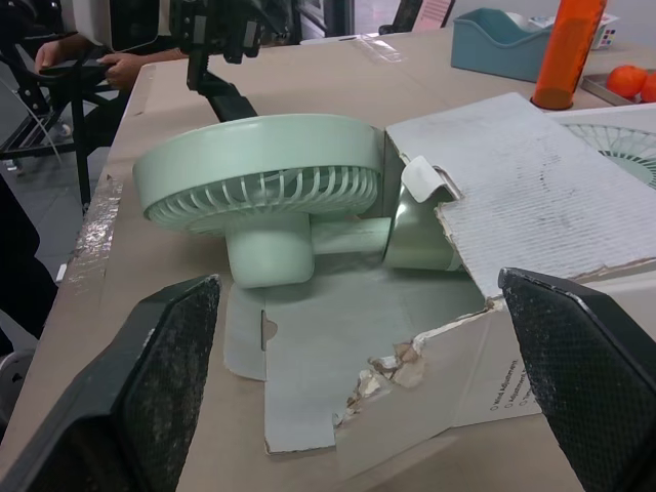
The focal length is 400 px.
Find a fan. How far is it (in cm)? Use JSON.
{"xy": [272, 183], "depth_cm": 18.2}
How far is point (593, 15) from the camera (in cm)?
39.6
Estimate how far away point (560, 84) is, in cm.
44.4
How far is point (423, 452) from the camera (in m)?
0.170
